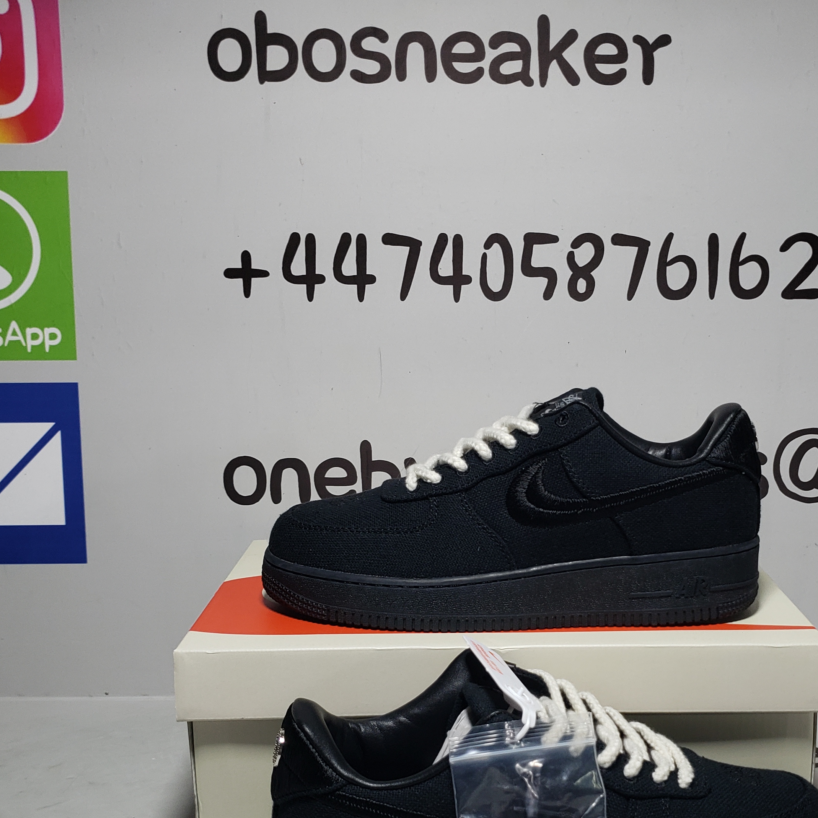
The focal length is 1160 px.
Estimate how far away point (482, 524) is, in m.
0.62
